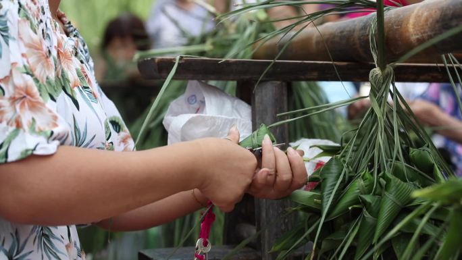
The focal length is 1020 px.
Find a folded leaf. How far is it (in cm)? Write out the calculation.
Pixel: (392, 202)
Opposite edges: (375, 242), (401, 181)
Size in the image = sqrt((401 - 375)**2 + (242 - 181)**2) = 66 px
True size ~ 8.3 cm
Depth = focal length * true size / size in the image = 1020 * 8.3 / 66 = 128.3 cm
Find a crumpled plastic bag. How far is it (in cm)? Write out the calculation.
Pixel: (206, 114)
Opposite edges: (165, 116), (250, 111)
Size in the image = sqrt((250 - 165)**2 + (116 - 111)**2) = 85 px
True size ~ 14.3 cm
Depth = focal length * true size / size in the image = 1020 * 14.3 / 85 = 171.6 cm
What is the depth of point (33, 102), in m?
1.202
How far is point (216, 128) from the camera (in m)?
1.676
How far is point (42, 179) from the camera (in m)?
1.188
